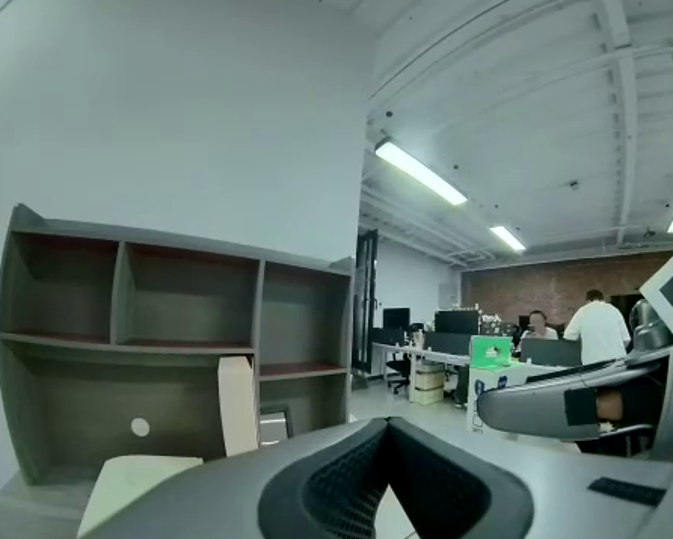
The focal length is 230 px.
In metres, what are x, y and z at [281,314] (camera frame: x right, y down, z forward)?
(-0.164, 0.129, 0.665)

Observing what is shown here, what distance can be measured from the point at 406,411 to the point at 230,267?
8.616 feet

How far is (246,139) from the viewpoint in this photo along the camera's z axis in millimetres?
667

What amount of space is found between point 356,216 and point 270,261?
1.348 ft

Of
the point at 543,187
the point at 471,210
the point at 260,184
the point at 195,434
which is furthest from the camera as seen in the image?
the point at 471,210

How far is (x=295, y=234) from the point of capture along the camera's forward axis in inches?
28.00

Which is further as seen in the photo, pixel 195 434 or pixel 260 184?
pixel 260 184

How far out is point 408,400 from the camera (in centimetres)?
262.8

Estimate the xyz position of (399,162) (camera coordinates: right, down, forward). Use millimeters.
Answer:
(481, -893, 1782)

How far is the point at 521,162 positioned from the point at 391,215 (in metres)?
1.964

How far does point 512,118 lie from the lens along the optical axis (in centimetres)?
144.0

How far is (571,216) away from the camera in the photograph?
238.2 centimetres

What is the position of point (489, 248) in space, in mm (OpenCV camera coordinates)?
(3013, -525, 3954)

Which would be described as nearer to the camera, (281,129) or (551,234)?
(281,129)

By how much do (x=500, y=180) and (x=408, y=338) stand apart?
2.389 m

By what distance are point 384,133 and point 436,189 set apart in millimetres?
726

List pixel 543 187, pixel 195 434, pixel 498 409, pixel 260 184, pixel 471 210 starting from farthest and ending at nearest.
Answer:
pixel 471 210 → pixel 543 187 → pixel 260 184 → pixel 195 434 → pixel 498 409

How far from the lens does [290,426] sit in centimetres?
58.9

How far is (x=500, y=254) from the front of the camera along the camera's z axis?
4.150m

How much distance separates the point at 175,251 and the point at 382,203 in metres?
2.828

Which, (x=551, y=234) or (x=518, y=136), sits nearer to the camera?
(x=518, y=136)

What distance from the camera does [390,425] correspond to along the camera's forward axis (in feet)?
0.283

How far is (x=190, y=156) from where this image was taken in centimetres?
58.1
